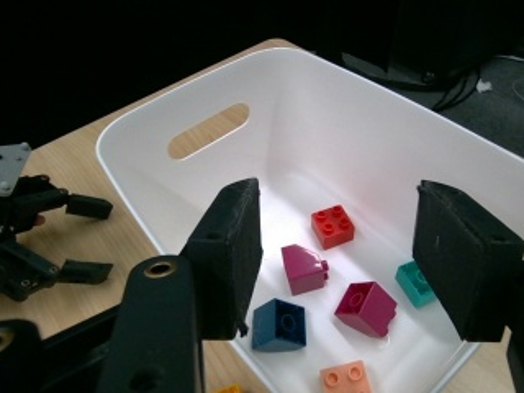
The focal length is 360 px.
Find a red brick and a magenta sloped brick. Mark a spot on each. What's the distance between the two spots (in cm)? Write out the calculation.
Red brick: at (333, 226), depth: about 32.8 cm
Magenta sloped brick: at (305, 269), depth: about 29.0 cm
Gap in the image plane: about 4.1 cm
Depth gap = 32.8 - 29.0 = 3.8 cm
Straight-line distance = sqrt(gap in the image plane^2 + depth gap^2) = sqrt(4.1^2 + 3.8^2) = 5.6 cm
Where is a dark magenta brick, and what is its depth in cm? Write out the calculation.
Pixel: (365, 308)
Opposite edges: (344, 295), (391, 319)
Apparent size = sqrt((391 - 344)^2 + (319 - 295)^2) = 53 px
True size: about 4.1 cm
Distance from the camera = focal length * true size / apparent size = 360 * 4.1 / 53 = 27.8 cm
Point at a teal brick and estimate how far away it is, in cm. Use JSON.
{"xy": [413, 285], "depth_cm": 28.6}
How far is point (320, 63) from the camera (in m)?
0.290
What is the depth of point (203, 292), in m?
0.077
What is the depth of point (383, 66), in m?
1.680
